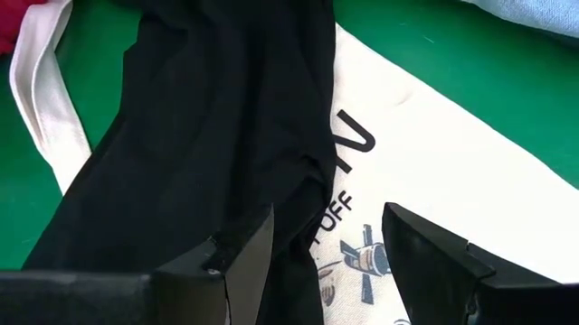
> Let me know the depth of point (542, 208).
16.5 centimetres
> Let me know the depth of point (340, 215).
18.0 centimetres
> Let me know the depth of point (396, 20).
20.8 centimetres
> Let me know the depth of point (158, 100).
20.9 centimetres
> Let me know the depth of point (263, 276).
9.0 centimetres
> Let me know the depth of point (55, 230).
19.2 centimetres
